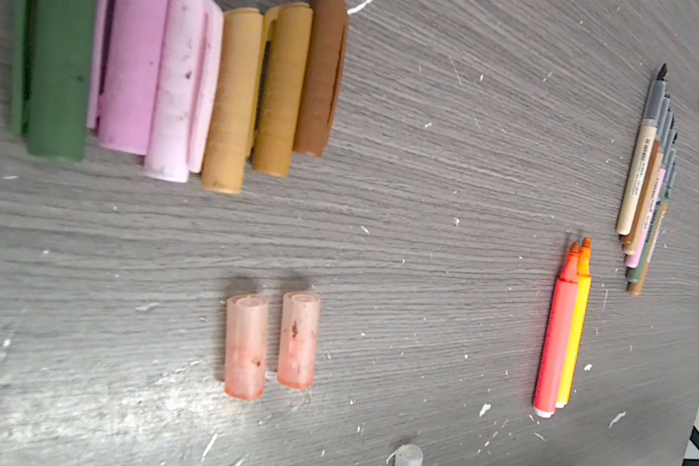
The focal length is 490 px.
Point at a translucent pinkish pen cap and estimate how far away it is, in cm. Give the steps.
Pixel: (302, 303)
Edge pixels: (295, 387), (302, 292)
Apparent span = √((302 − 295)² + (387 − 292)²) = 95 px
Physical span ≈ 3.8 cm
Distance = focal length × physical span / apparent span = 490 × 3.8 / 95 = 19.6 cm
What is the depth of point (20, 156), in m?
0.14
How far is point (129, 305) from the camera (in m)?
0.17
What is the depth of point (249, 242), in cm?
19.0
